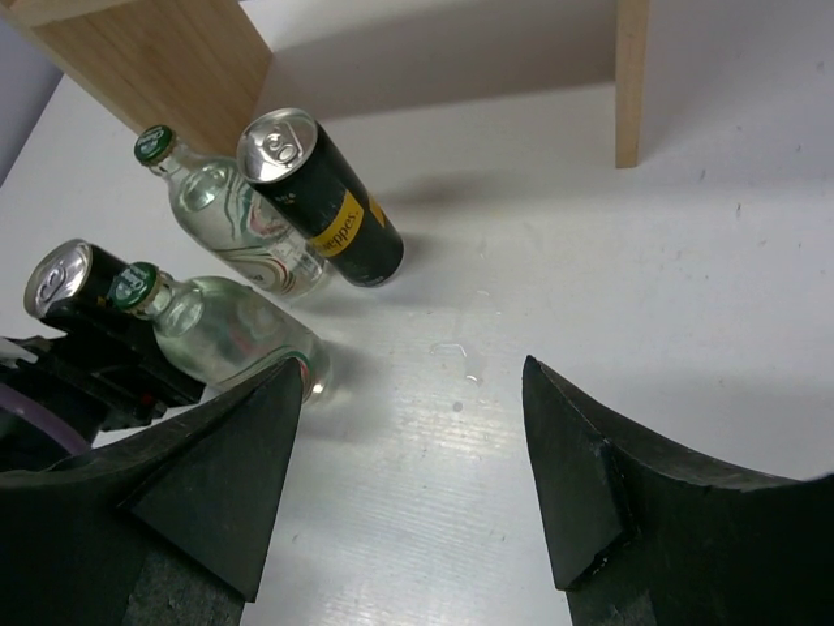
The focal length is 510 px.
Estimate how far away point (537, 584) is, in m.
0.295
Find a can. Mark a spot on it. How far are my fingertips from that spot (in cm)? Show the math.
Where the fingertips would meet: at (409, 374), depth ≈ 14.9 cm
Can: at (291, 162), depth ≈ 29.1 cm
Forward = object depth - fingertip depth = 29.1 - 14.9 = 14.2 cm
Right of the fingertips ≈ -7.2 cm
Down from the fingertips ≈ -10.3 cm
Straight-line distance = √(forward² + right² + down²) = √(14.2² + (-7.2)² + (-10.3)²) = 19.0 cm
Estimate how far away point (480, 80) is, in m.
0.465
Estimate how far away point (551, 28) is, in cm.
46.3
